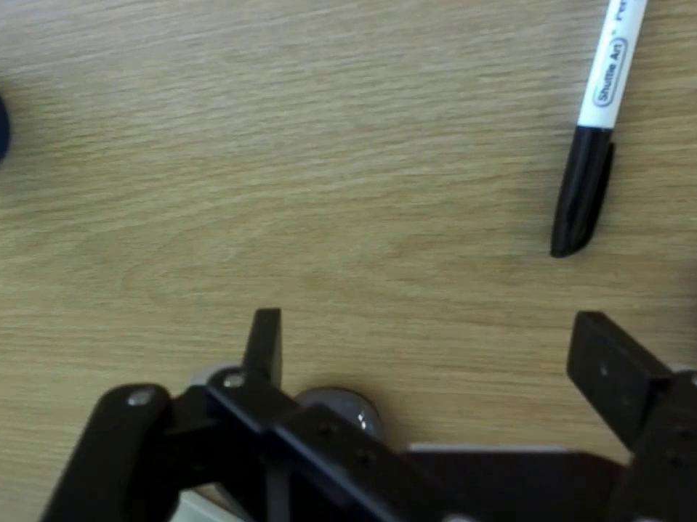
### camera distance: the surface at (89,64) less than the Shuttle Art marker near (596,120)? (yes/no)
No

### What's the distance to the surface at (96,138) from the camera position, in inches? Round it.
About 11 in

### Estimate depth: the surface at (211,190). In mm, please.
About 266 mm

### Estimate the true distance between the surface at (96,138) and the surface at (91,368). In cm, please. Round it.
About 14 cm

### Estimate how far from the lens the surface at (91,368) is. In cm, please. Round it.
About 32 cm

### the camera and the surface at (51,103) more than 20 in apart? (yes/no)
No

